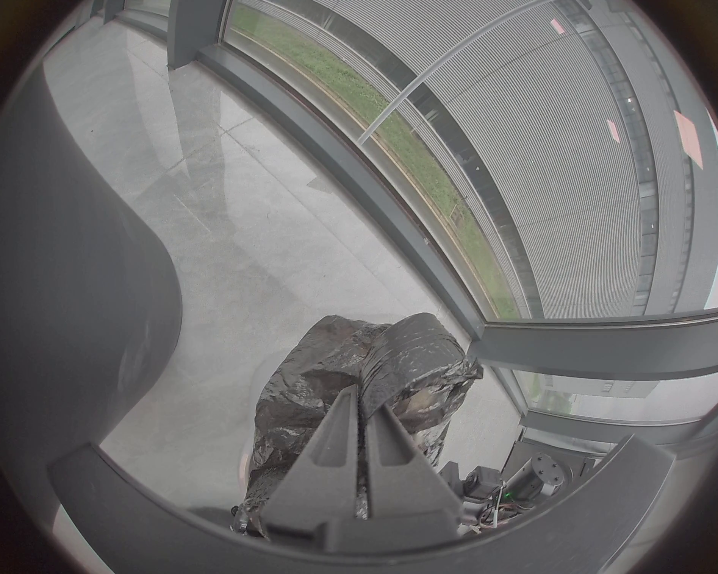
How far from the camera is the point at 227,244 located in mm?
328

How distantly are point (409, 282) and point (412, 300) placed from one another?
52mm

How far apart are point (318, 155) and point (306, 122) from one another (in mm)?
87

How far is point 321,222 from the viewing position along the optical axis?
1.421ft

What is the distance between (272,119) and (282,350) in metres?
0.55

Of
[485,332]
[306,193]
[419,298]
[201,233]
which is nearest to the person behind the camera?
[201,233]

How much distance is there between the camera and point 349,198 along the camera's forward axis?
47.5cm

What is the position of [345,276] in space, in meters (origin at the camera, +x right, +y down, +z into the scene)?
(-0.031, -0.024, 0.455)

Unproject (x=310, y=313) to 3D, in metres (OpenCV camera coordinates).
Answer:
(-0.102, 0.055, 0.407)

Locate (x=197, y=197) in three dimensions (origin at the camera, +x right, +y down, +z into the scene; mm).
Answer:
(-315, -176, 297)

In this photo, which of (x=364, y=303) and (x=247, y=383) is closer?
(x=247, y=383)

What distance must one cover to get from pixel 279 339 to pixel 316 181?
365 mm

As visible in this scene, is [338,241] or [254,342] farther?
[338,241]

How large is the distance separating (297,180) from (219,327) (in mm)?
353

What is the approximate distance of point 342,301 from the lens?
44.7cm

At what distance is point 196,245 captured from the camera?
0.30m

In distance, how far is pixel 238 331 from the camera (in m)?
0.33

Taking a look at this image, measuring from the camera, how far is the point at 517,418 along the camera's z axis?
1.19 m

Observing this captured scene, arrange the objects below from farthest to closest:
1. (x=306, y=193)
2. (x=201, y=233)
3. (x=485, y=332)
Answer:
(x=485, y=332), (x=306, y=193), (x=201, y=233)

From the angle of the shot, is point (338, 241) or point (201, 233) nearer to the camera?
point (201, 233)

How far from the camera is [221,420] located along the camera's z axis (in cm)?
29.1

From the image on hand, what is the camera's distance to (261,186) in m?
0.36

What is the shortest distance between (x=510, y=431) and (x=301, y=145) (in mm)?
2151
